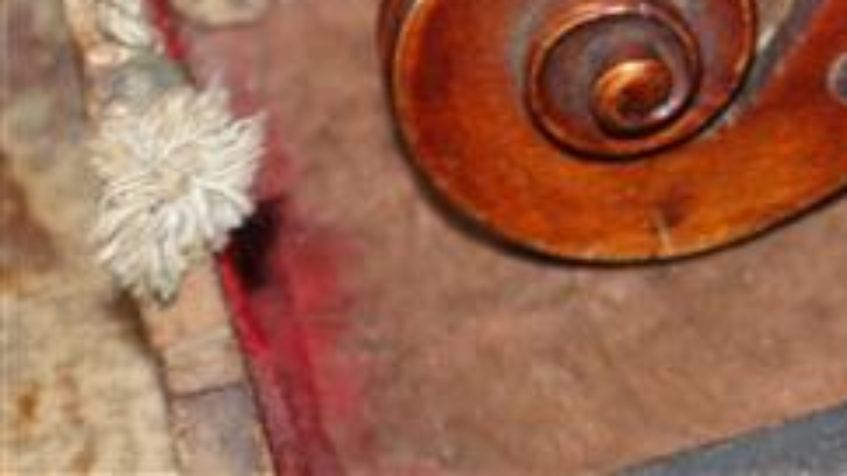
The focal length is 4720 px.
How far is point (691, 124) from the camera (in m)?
0.53
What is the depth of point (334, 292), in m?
0.57
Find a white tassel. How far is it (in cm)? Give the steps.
Pixel: (169, 183)
Endpoints: (131, 292), (215, 85)
Apparent size = √((215 - 131)² + (292 - 85)²) = 223 px
Physical size ≈ 2.4 cm
Depth = focal length · physical size / apparent size = 4720 · 2.4 / 223 = 50.8 cm
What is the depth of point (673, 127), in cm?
52.9
